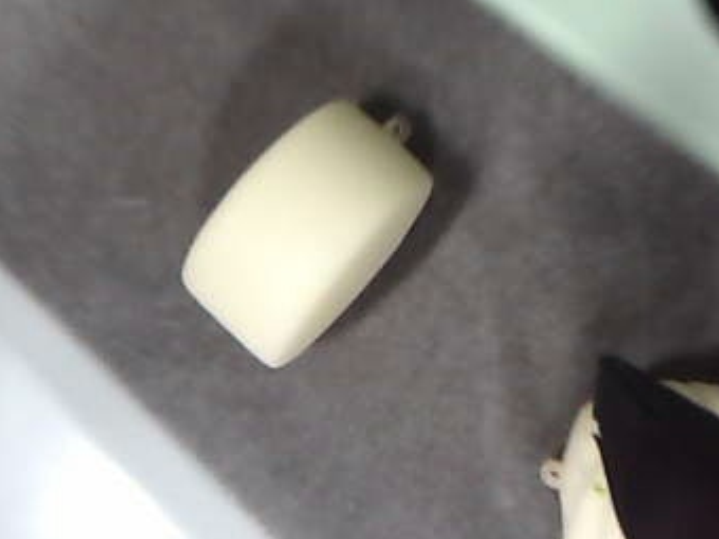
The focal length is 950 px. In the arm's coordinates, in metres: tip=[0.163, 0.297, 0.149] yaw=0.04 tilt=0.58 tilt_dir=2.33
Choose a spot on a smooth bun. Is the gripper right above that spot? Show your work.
Smooth bun: at (307, 229)
Where the gripper would land: (480, 309)
Gap right in the image ≈ -0.029 m
Gap up in the image ≈ 0.020 m
Image right, in the arm's axes = (cos(yaw), sin(yaw)) = (cos(0.04), sin(0.04)) = (0.999, 0.040)
Image up, in the arm's axes = (-sin(yaw), cos(yaw)) = (-0.040, 0.999)
Move = gap right × image right + gap up × image up = -0.029 × (0.999, 0.040) + 0.020 × (-0.040, 0.999) = (-0.030, 0.019) m
Target = tip + move = (0.163, 0.297) + (-0.030, 0.019) = (0.133, 0.316) m
Distance to move = √((-0.030)² + 0.019²) = 0.036 m
Lined up (within 0.02 m)? 0.036 ≥ 0.02, so no
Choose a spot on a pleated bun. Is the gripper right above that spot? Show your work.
Pleated bun: at (601, 537)
Where the gripper would land: (480, 309)
Gap right in the image ≈ 0.030 m
Gap up in the image ≈ -0.043 m
Image right, in the arm's axes = (cos(yaw), sin(yaw)) = (cos(0.04), sin(0.04)) = (0.999, 0.040)
Image up, in the arm's axes = (-sin(yaw), cos(yaw)) = (-0.040, 0.999)
Move = gap right × image right + gap up × image up = 0.030 × (0.999, 0.040) + (-0.043) × (-0.040, 0.999) = (0.032, -0.042) m
Target = tip + move = (0.163, 0.297) + (0.032, -0.042) = (0.195, 0.255) m
Distance to move = √(0.032² + (-0.042)²) = 0.053 m
Lined up (within 0.02 m)? 0.053 ≥ 0.02, so no
